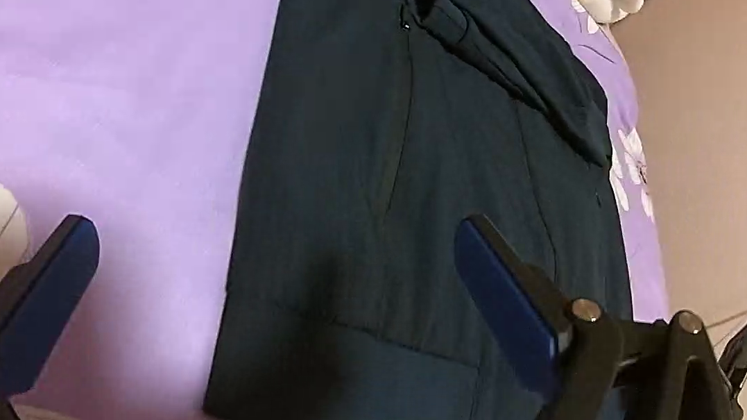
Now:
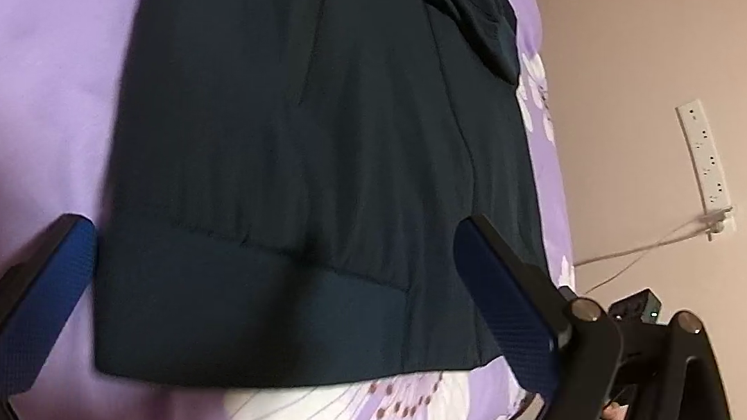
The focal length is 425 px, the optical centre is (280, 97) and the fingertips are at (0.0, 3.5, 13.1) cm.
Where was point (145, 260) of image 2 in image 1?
[255, 337]
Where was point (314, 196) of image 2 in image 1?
[395, 285]
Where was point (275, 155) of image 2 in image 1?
[363, 254]
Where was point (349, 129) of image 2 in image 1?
[432, 230]
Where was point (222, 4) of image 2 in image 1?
[321, 132]
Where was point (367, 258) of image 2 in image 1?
[441, 339]
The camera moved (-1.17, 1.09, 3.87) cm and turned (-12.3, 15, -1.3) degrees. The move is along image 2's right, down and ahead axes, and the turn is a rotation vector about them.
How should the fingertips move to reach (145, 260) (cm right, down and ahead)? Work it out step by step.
In image 1: (255, 337)
Lens distortion: too large to triangulate
Depth ~ 11.2 cm
Right of the camera ~ -3.9 cm
Down from the camera ~ 4.7 cm
Offset = (right, down, depth) - fingertips = (-3.9, 4.7, 11.2) - (0.0, 3.5, 13.1) = (-3.9, 1.2, -1.9) cm
Between the fingers? maybe
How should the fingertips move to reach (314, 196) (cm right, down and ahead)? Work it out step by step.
In image 1: (395, 285)
Lens distortion: too large to triangulate
Depth ~ 18.0 cm
Right of the camera = (x - centre x) * depth / focal length = (314 - 280) * 18.0 / 425 = 1.4 cm
Down from the camera = (y - centre y) * depth / focal length = (196 - 97) * 18.0 / 425 = 4.2 cm
Offset = (right, down, depth) - fingertips = (1.4, 4.2, 18.0) - (0.0, 3.5, 13.1) = (1.4, 0.7, 4.9) cm
Between the fingers? no
